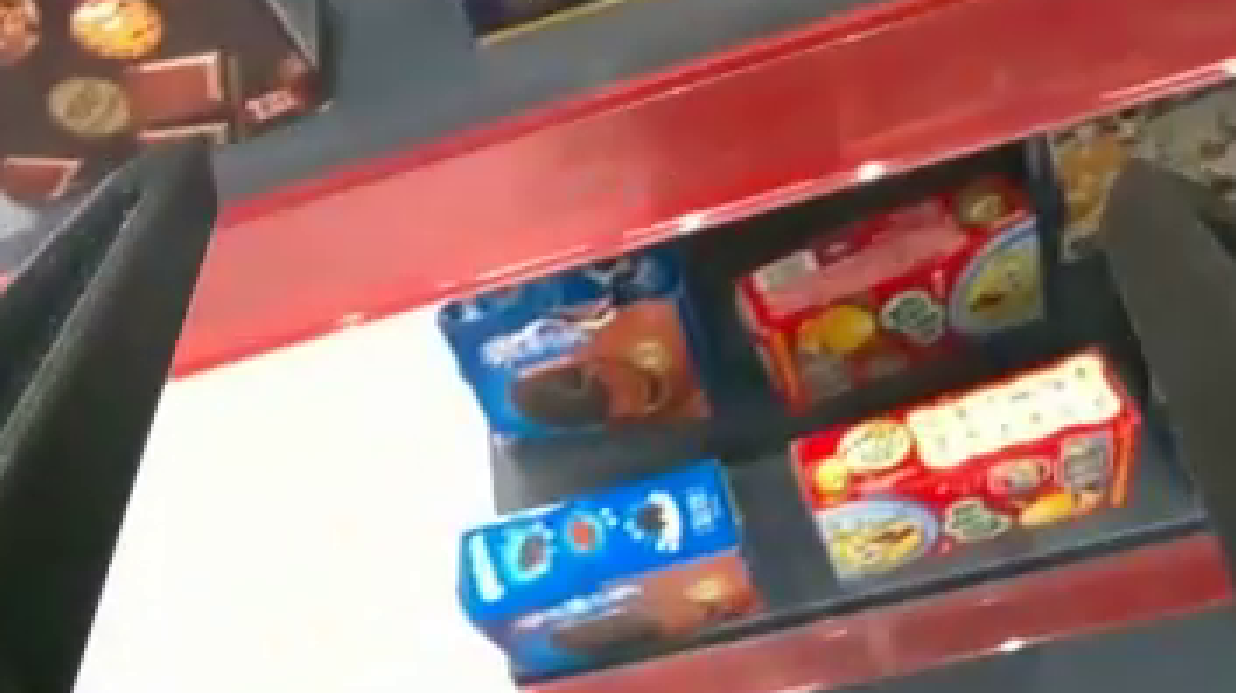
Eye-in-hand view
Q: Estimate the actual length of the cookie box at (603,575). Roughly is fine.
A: 5 inches.
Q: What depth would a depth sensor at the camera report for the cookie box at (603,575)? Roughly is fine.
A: 20 inches.
